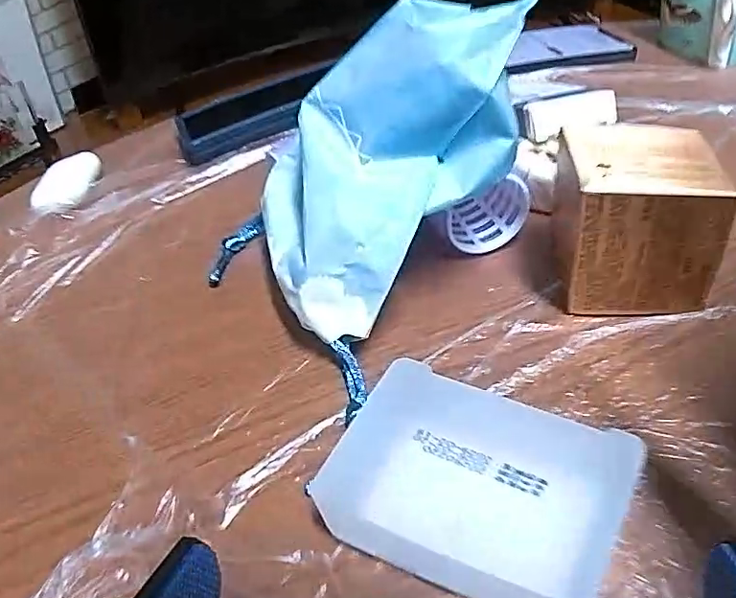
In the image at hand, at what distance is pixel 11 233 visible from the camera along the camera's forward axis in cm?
34.1

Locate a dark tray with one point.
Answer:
[238, 121]

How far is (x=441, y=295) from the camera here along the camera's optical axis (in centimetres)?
23.2

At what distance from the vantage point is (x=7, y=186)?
47.56 inches

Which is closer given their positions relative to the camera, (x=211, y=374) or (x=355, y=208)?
(x=355, y=208)

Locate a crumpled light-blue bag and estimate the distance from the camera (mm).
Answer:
(391, 154), 194 mm

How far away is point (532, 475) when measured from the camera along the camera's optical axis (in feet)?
0.47

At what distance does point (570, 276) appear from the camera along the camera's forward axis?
202mm

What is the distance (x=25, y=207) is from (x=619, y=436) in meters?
0.39

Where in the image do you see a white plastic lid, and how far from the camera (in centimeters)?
(479, 494), 14.1 centimeters

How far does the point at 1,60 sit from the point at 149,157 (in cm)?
135.5

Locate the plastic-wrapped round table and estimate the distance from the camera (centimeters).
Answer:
[80, 375], 23.5 centimeters

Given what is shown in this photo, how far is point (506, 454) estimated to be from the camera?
0.486ft

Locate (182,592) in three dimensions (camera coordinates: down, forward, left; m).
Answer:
(0.050, 0.091, 0.035)

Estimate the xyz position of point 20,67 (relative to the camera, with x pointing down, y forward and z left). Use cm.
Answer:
(-64.7, 129.8, 94.5)

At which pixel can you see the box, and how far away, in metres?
[642, 221], 0.177 metres

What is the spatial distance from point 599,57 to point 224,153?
27.1 cm

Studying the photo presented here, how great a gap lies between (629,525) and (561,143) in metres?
0.14

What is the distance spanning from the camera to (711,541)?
14.0 cm

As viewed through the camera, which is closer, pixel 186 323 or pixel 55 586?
pixel 55 586

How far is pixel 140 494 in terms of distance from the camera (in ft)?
0.61

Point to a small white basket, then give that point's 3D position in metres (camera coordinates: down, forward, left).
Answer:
[487, 221], at (-0.032, 0.236, -0.048)

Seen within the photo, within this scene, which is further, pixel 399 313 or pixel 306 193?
pixel 399 313
